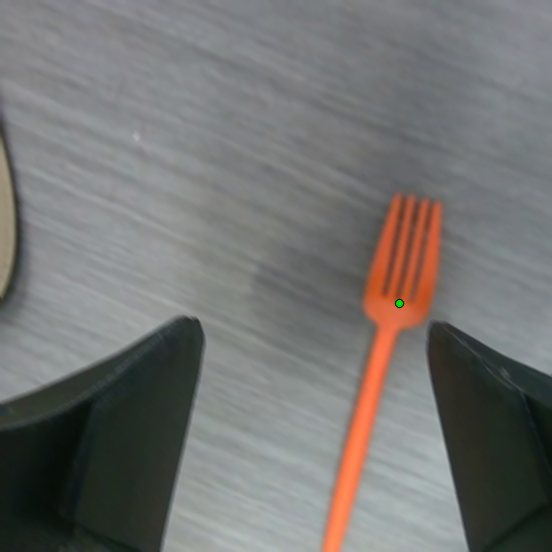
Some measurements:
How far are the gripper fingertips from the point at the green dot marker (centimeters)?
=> 3
